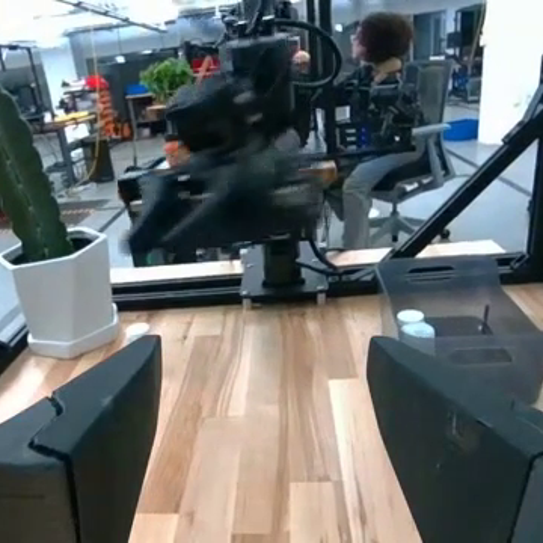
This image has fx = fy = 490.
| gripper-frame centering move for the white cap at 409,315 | 17cm right; 15cm down |
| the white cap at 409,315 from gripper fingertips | 42cm |
